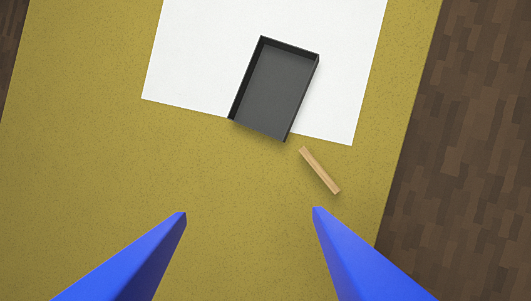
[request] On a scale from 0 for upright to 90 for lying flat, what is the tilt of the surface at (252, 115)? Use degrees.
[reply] 90
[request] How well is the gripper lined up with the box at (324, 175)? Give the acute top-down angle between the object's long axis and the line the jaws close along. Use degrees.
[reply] 53
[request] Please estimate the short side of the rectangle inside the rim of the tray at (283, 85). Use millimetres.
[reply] 105
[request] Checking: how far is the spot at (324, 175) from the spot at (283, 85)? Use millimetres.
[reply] 181
